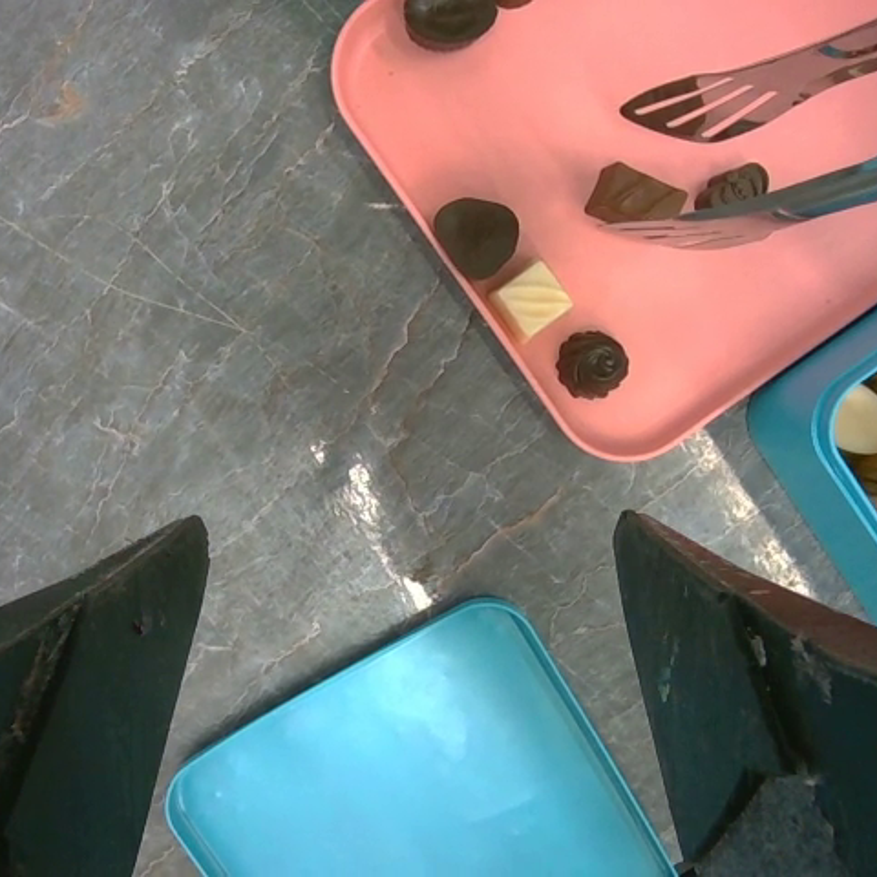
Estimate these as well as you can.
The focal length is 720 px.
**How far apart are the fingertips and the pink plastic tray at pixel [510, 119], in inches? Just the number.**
8.5

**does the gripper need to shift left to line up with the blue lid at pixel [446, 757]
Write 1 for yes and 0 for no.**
0

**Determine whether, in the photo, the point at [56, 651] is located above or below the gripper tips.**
below

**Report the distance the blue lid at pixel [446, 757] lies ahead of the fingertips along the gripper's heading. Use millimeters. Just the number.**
16

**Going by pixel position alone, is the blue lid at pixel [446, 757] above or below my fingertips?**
below

